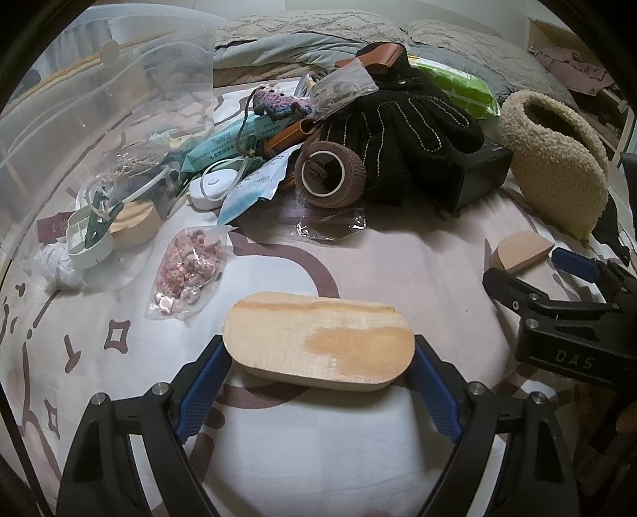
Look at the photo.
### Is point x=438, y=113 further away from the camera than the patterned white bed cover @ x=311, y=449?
yes

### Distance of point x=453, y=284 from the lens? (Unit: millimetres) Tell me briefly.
The depth of point x=453, y=284 is 137 mm.

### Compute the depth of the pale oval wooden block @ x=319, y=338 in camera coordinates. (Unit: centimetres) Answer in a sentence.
The distance between the lens and the pale oval wooden block @ x=319, y=338 is 10.1 cm.

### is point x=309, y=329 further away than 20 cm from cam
no

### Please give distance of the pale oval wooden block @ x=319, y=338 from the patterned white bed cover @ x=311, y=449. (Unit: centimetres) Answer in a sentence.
The distance of the pale oval wooden block @ x=319, y=338 from the patterned white bed cover @ x=311, y=449 is about 5.5 cm.

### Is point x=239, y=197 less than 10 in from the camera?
yes

